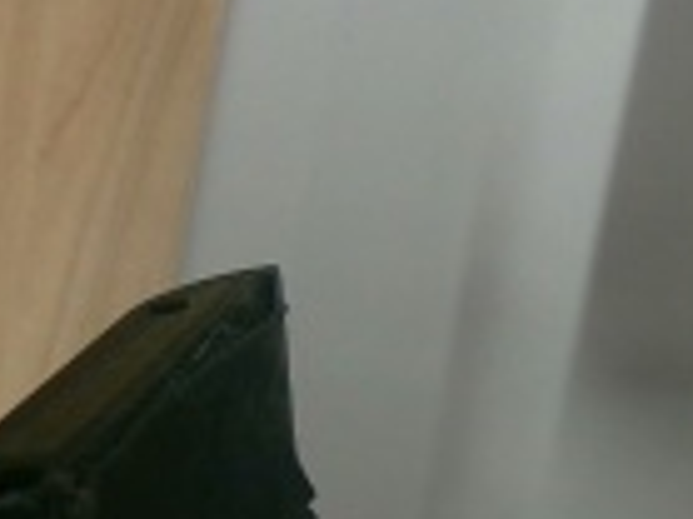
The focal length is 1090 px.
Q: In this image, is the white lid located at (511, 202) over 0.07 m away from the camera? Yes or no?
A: yes
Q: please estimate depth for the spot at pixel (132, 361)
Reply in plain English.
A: In this image, the depth of the spot at pixel (132, 361) is roughly 0.088 m.
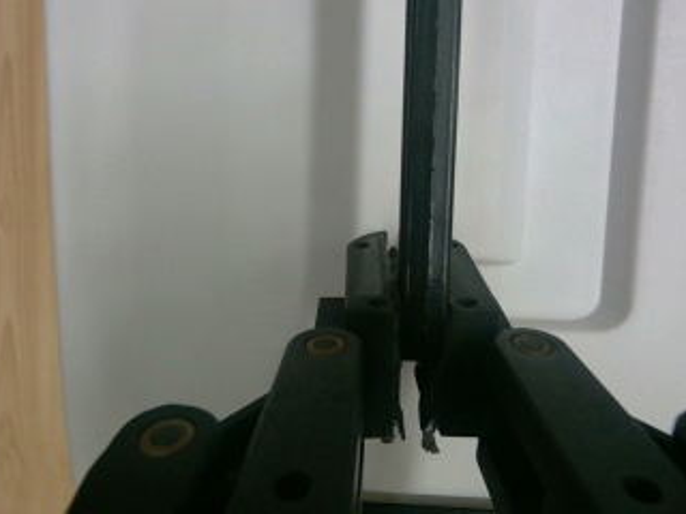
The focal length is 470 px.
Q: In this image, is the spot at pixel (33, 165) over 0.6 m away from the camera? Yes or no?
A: no
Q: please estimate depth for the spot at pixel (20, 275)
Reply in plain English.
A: In this image, the depth of the spot at pixel (20, 275) is roughly 0.330 m.
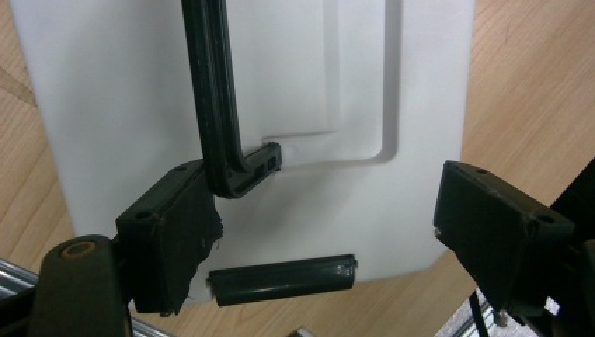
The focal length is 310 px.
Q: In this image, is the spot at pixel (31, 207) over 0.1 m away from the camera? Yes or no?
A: yes
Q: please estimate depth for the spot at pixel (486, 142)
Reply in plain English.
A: In this image, the depth of the spot at pixel (486, 142) is roughly 0.168 m.
